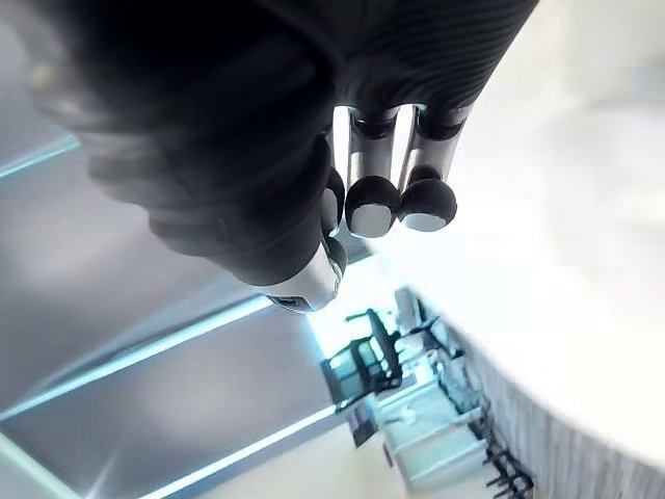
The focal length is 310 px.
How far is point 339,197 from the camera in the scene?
0.353ft

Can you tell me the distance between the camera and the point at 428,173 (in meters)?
0.127

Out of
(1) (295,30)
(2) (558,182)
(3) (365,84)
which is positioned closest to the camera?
(1) (295,30)

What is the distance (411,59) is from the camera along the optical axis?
72 mm

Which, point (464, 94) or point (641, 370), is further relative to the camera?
point (641, 370)

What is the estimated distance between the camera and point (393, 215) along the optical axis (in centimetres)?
11.9

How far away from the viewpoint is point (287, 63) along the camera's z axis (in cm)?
4.7

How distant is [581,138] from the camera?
0.144m

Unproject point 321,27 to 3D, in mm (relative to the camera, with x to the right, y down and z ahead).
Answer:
(0, -38, 51)

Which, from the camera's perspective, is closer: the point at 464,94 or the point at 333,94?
the point at 333,94

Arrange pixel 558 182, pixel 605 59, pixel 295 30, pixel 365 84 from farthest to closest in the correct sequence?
1. pixel 558 182
2. pixel 605 59
3. pixel 365 84
4. pixel 295 30

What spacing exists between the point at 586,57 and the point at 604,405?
21.5 cm

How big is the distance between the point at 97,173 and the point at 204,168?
0.019m

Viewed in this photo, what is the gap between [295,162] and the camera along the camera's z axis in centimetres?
5.9

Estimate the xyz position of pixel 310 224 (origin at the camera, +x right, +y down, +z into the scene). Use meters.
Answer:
(-0.003, -0.009, 0.078)

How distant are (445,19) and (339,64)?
0.024 meters

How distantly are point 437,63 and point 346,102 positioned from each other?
24 millimetres

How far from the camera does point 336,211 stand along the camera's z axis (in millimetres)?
105

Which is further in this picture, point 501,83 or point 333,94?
point 501,83

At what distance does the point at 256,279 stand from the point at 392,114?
0.072 meters

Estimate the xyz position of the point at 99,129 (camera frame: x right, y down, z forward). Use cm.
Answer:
(-3.4, -2.0, 4.8)

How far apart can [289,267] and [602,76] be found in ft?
0.501

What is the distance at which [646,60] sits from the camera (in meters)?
0.111
